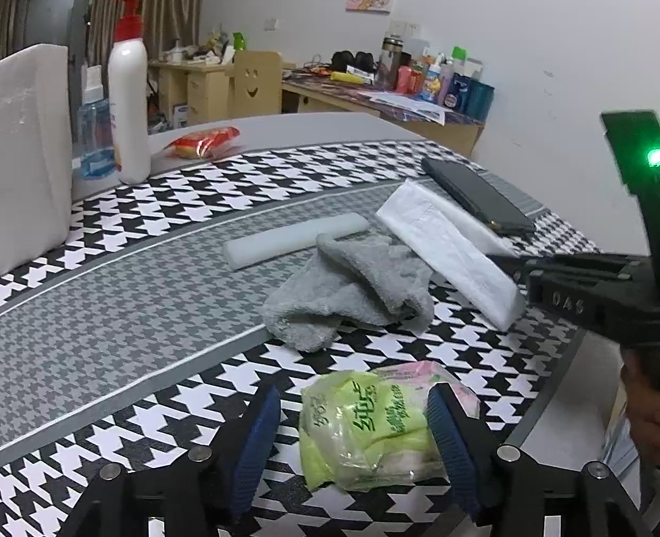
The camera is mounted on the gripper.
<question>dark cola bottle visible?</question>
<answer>no</answer>
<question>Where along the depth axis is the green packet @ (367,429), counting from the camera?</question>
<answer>10.3 centimetres</answer>
